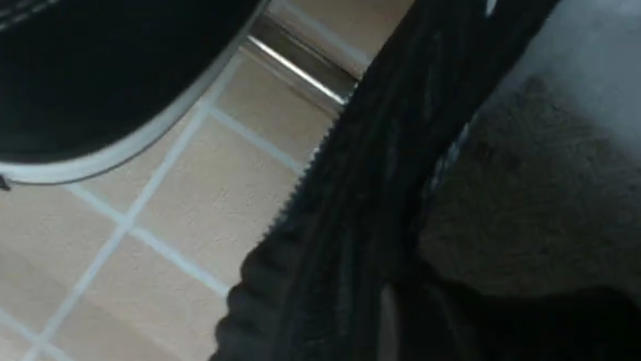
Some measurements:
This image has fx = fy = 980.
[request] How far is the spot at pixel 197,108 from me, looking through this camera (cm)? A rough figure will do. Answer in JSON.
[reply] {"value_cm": 27}
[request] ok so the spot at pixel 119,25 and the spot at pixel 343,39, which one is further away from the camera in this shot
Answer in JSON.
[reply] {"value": "spot at pixel 343,39"}
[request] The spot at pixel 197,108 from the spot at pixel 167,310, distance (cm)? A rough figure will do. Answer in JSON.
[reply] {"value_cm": 6}
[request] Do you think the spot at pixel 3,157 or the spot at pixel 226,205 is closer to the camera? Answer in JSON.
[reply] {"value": "spot at pixel 3,157"}
